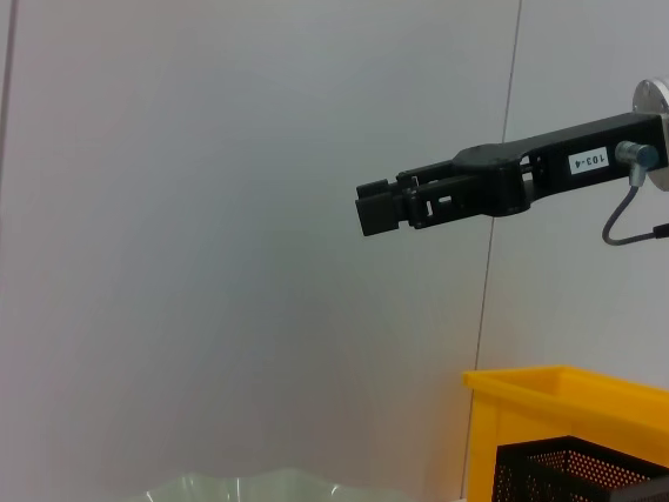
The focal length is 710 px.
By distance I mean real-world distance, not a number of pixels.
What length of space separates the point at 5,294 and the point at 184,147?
13.1 cm

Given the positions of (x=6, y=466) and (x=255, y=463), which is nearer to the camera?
(x=6, y=466)

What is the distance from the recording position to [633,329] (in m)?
0.804

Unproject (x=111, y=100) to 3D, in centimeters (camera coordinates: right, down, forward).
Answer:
(-12.5, -8.4, 40.0)

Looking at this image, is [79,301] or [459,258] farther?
[459,258]

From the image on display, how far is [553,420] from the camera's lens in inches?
20.13

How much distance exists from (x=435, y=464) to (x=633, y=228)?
0.356 metres

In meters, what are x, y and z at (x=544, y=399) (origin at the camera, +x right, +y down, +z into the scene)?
(0.149, 0.105, 0.513)

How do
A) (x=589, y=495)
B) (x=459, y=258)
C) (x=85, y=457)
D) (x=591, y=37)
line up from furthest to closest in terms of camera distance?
(x=591, y=37)
(x=459, y=258)
(x=85, y=457)
(x=589, y=495)

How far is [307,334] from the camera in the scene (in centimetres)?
50.5

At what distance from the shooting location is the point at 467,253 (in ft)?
1.985

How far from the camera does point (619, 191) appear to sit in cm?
75.2

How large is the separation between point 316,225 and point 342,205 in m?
0.027

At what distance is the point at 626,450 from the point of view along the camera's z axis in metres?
0.473

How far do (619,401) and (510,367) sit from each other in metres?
0.095

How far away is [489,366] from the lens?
641 millimetres

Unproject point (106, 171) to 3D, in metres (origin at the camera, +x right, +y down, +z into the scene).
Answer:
(-0.128, -0.045, 0.402)

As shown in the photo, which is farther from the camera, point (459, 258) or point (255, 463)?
point (459, 258)

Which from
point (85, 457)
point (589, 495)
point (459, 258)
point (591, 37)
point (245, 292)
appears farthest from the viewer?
point (591, 37)

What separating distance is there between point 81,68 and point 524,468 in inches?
12.79

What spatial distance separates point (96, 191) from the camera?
40.0 centimetres

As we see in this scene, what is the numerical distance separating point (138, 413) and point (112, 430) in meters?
0.018

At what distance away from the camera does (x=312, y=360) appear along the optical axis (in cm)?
51.0
